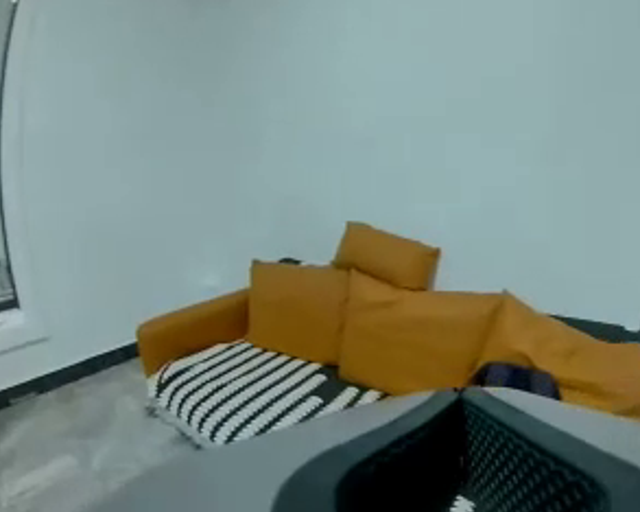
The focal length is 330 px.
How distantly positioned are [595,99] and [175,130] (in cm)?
206.0

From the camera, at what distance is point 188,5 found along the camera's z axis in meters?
1.72

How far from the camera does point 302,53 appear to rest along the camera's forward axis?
1308 mm

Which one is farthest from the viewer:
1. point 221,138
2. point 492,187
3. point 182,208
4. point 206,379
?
point 182,208

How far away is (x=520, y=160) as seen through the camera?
79.7 centimetres

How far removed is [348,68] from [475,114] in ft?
1.80

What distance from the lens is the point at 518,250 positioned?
84.8 centimetres

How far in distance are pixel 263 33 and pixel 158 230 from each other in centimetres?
120.3

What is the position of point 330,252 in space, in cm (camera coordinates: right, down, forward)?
(4.2, -1.3, 136.0)

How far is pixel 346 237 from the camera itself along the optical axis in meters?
1.17

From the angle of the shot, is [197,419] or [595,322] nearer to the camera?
[595,322]

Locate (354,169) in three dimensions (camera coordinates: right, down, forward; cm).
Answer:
(11.9, -32.0, 120.9)

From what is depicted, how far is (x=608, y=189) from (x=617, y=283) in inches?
10.89

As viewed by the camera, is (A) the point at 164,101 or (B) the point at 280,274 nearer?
(B) the point at 280,274

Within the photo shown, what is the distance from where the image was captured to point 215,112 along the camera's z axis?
1.77 m

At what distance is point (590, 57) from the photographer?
23.51 inches

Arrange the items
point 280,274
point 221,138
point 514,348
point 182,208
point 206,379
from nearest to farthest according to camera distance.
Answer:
point 514,348 < point 206,379 < point 280,274 < point 221,138 < point 182,208

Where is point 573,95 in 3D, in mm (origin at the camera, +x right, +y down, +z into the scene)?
(664, -457, 656)

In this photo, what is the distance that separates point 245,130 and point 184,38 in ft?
2.65

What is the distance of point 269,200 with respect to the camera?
5.109 ft

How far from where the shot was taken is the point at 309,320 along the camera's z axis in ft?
4.02

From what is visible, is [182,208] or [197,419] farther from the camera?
[182,208]

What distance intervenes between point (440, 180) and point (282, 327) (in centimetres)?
78.6
